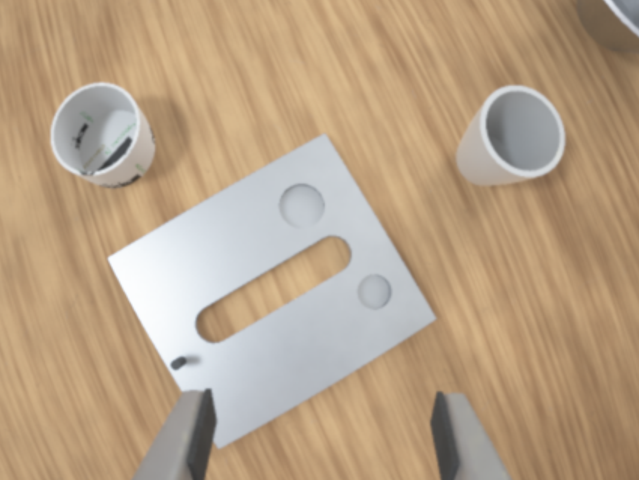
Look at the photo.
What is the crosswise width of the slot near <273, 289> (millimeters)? around 22 mm
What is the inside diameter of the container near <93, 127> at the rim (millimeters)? around 50 mm
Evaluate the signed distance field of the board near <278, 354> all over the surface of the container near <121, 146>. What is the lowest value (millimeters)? around 33 mm
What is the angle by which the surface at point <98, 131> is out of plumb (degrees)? around 89 deg
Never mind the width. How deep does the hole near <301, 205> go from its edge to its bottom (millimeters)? around 6 mm
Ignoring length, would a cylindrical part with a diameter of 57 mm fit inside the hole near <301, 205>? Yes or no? no
